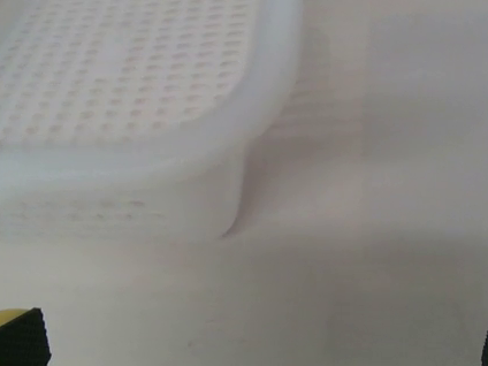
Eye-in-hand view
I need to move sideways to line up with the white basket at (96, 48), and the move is 0.111 meters to the left.
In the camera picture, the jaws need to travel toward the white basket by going up.
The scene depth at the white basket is 0.298 meters.
